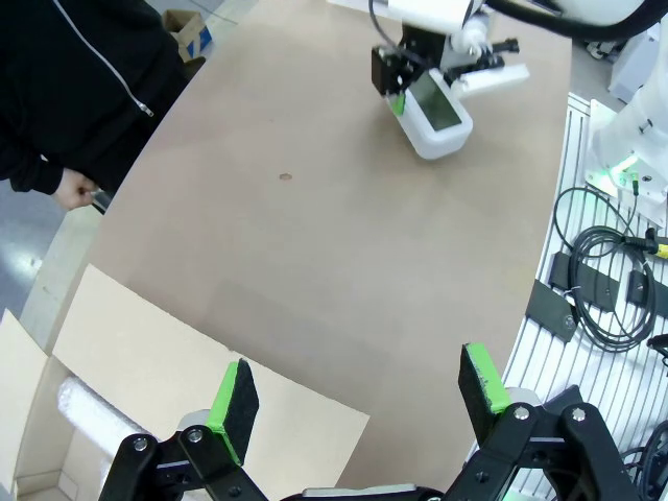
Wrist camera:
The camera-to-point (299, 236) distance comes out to 18.7 inches.
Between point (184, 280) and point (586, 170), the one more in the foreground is point (184, 280).
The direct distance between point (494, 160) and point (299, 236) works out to 11.5 inches.
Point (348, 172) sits 19.5 inches from the camera.
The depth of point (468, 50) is 12.4 inches.
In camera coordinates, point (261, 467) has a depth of 12.0 inches.
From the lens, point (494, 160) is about 19.3 inches away.
